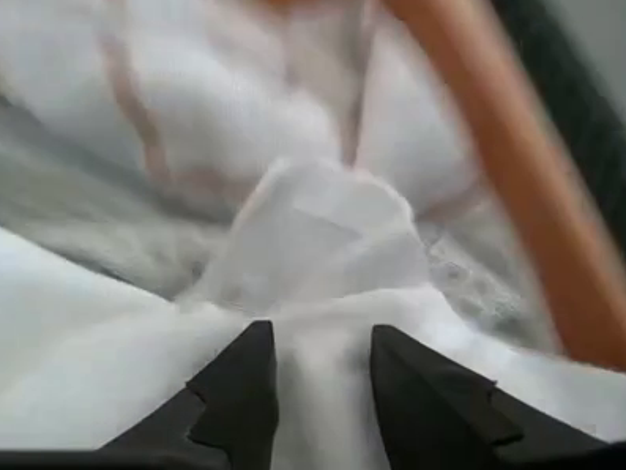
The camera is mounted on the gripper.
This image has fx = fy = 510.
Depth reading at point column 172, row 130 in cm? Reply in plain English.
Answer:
The distance from the camera to point column 172, row 130 is 13.6 cm.
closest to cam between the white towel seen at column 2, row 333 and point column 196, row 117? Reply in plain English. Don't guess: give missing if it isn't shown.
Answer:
Of the white towel seen at column 2, row 333 and point column 196, row 117, nearest the camera position is the white towel seen at column 2, row 333.
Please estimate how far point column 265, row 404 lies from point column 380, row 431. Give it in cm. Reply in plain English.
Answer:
Measured point to point, point column 265, row 404 and point column 380, row 431 are 2.6 cm apart.
